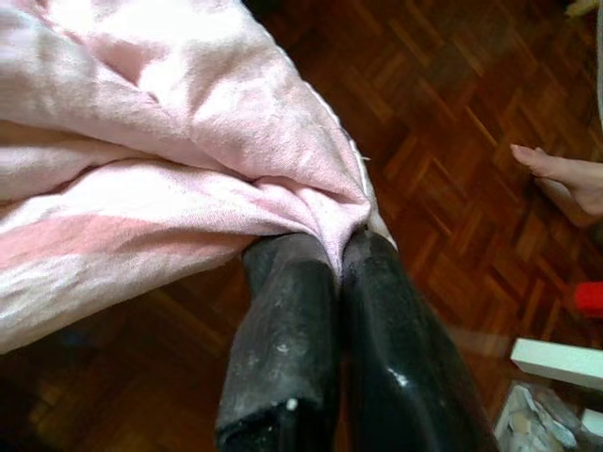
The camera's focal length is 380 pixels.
Give the range difference of the point at (506,141) relative to the point at (399,180). I need it in centimeters. A rough figure will do. Just the number. -> 20
What is the distance between the camera and the point at (469,218)? I need it in centimeters. A rough figure will do. Just the number. -> 94
For this image, is the camera closer to the point at (137,168) or not, when compared with the point at (496,383)? Yes or no? -> Yes.
how far away is the point at (500,320) from the camera in this shot
I need it in centimeters. A rough figure will do. Just the number. -> 96
